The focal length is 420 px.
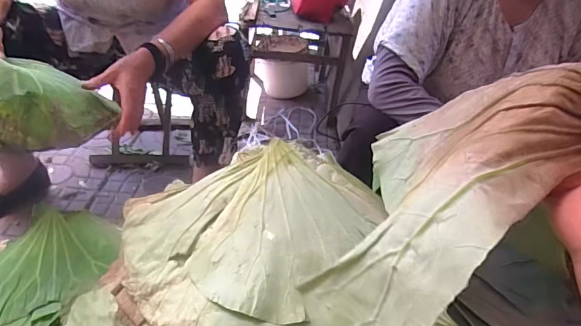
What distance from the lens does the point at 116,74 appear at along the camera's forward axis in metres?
0.797

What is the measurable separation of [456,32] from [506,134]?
52.6 cm

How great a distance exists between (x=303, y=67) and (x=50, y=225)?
3.711 ft

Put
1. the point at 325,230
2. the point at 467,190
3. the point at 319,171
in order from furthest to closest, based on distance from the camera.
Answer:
the point at 319,171
the point at 325,230
the point at 467,190

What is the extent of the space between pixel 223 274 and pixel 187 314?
0.229ft

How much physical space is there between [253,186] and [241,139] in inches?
33.19

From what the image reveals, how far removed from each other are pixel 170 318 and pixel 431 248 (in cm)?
42.5

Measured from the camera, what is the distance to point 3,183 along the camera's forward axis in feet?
3.684

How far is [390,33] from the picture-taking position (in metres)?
0.784

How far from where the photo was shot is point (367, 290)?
1.104 feet

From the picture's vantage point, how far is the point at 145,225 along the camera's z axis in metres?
0.703

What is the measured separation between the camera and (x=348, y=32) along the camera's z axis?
4.480ft

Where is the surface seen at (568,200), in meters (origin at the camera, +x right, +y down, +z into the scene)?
(0.214, 0.029, 0.326)

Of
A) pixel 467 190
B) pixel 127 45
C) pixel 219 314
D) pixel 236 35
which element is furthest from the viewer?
pixel 127 45

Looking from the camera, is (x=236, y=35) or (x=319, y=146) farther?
(x=319, y=146)

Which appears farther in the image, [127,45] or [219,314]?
[127,45]

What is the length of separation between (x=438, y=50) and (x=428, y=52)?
0.027 meters

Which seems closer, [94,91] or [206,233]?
[206,233]

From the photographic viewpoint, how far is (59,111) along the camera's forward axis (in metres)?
0.735

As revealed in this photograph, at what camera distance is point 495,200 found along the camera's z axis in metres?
0.288

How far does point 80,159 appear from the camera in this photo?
52.65 inches

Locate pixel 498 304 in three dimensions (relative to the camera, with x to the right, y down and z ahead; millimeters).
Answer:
(469, 318, 956)

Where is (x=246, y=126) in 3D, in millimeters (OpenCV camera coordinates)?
(-165, -137, 1582)
